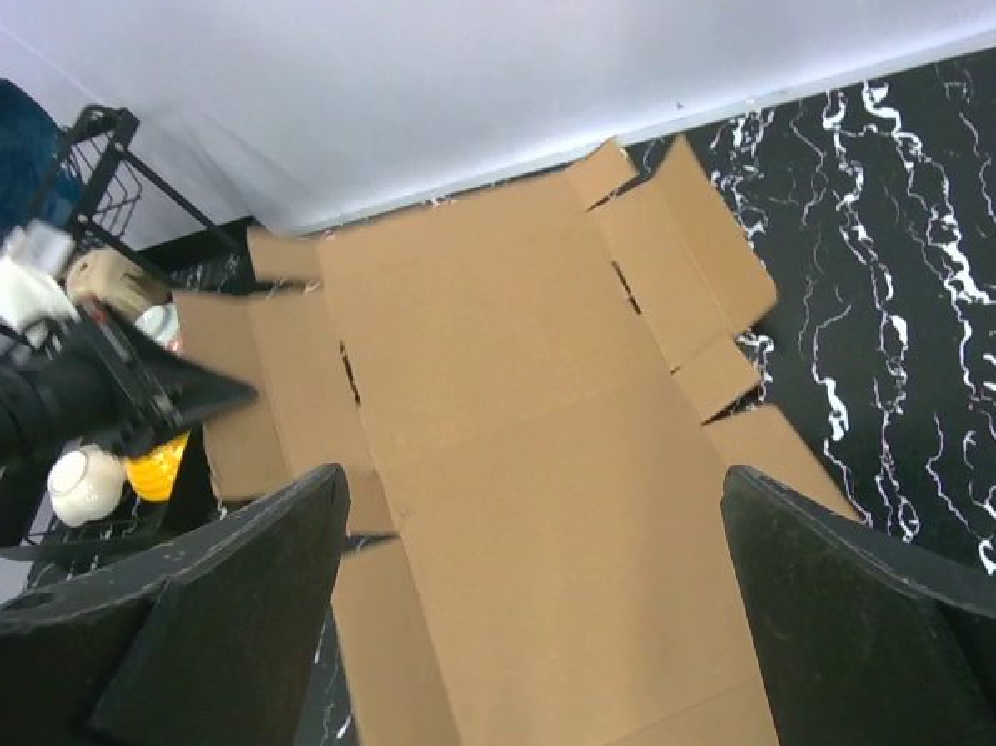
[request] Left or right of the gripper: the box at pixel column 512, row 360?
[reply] left
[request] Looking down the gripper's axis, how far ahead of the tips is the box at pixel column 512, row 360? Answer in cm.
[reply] 29.3
